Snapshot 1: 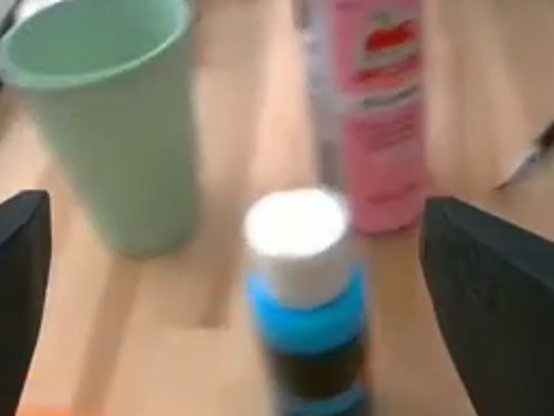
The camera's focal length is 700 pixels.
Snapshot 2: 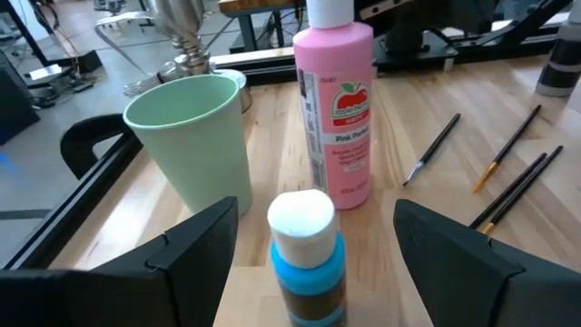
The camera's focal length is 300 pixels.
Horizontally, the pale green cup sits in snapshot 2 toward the left.
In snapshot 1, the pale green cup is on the left.
